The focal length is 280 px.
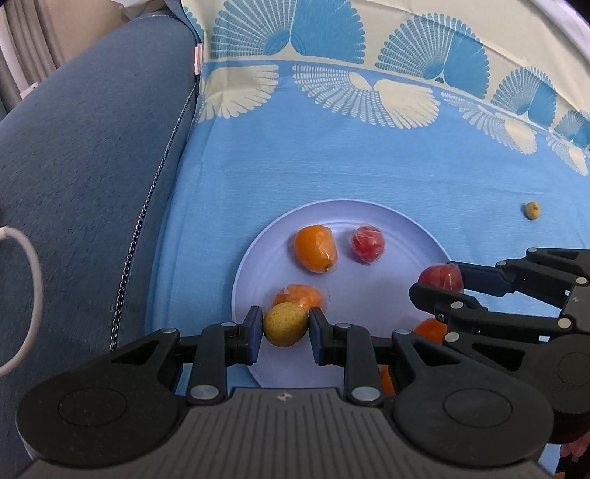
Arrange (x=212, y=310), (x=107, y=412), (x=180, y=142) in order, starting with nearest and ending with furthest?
(x=107, y=412) < (x=212, y=310) < (x=180, y=142)

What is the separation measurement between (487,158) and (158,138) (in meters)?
0.483

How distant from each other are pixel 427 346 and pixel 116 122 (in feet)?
0.858

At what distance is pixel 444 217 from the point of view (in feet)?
0.935

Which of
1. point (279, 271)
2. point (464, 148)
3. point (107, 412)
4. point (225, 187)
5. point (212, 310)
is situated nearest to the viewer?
point (107, 412)

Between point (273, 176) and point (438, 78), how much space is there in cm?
42.8

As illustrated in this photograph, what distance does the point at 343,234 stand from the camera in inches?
10.01

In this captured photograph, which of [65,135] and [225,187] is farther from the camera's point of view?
[225,187]

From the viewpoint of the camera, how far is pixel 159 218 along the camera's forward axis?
0.250 metres

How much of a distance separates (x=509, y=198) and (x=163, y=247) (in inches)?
17.95

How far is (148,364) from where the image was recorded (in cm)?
6.8

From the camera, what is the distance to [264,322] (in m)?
0.141

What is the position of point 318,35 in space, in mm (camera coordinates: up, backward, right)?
(359, -365, 53)

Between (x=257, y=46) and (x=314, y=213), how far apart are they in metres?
0.334

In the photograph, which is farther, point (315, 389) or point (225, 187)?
point (225, 187)

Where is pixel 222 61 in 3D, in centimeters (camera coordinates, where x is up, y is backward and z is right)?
(31.1, -37.6, -10.9)

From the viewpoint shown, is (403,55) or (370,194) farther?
(403,55)

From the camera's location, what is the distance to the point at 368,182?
307mm

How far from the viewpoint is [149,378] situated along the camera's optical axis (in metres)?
0.061

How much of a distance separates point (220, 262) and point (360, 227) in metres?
0.129

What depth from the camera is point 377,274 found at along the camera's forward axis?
239 mm

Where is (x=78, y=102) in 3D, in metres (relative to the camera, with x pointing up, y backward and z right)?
(0.121, -0.157, -0.176)

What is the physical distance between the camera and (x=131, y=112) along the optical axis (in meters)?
0.203
